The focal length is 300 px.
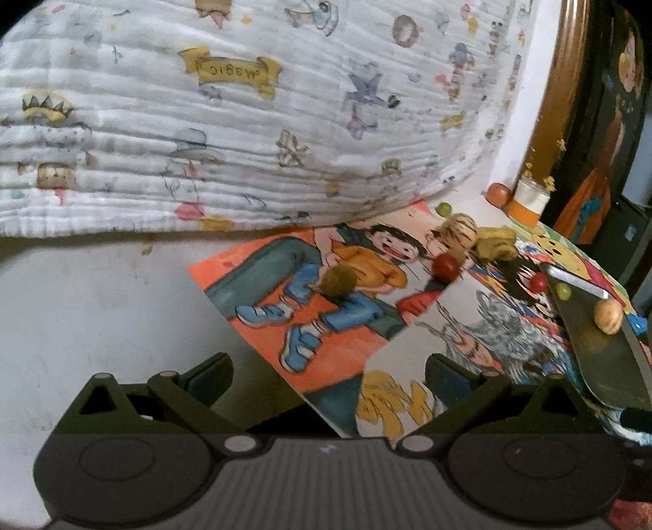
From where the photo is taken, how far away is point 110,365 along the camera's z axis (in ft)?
0.76

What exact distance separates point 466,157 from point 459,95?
0.15 metres

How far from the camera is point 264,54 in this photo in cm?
15.6

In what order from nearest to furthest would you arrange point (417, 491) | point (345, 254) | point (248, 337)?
point (417, 491)
point (248, 337)
point (345, 254)

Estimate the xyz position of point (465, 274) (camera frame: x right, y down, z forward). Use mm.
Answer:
(159, -9, 326)

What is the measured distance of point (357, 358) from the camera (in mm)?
203

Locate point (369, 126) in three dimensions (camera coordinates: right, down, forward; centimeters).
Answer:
(3.8, -14.5, 25.5)

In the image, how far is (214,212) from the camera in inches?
8.58

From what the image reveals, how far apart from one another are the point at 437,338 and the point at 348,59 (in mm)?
242

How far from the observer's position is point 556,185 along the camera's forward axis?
30.04 inches

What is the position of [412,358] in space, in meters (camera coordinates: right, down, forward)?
(0.061, 0.055, 0.210)

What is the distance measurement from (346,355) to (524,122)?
2.514 feet

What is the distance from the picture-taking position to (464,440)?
5.6 cm

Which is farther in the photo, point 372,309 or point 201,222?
point 372,309

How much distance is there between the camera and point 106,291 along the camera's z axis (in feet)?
0.65

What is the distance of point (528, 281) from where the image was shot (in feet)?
1.23

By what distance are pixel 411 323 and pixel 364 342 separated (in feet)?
0.18

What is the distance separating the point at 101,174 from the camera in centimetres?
14.1

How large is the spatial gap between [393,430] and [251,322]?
4.77 inches

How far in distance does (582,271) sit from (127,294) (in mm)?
773

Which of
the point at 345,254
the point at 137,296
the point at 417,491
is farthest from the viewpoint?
the point at 345,254

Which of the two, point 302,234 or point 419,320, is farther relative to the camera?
point 302,234

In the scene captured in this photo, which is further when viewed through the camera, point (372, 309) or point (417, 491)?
point (372, 309)
